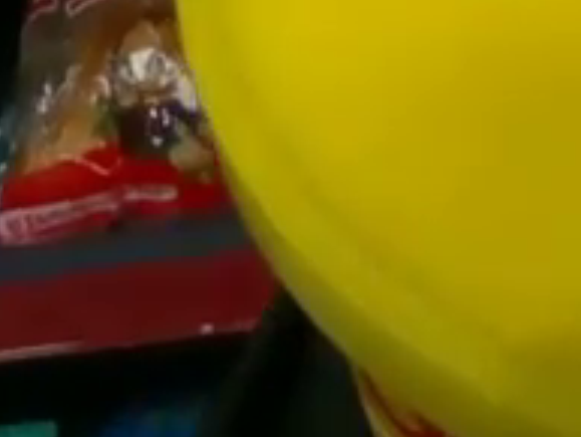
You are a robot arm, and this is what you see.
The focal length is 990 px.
- range to pixel <182, 179>: 20.5 inches
- pixel <49, 58> observed depth: 22.8 inches
- est. distance pixel <182, 179> to pixel <49, 58>: 4.5 inches
- depth at pixel <82, 106>: 21.7 inches
- distance camera to pixel <4, 209>: 22.7 inches
- pixel <34, 414> depth from viewpoint: 42.3 inches
- pixel <155, 85>-pixel <173, 378> closer to camera: Pixel <155, 85>
- point-to-point distance pixel <173, 378>–pixel <82, 106>: 20.9 inches
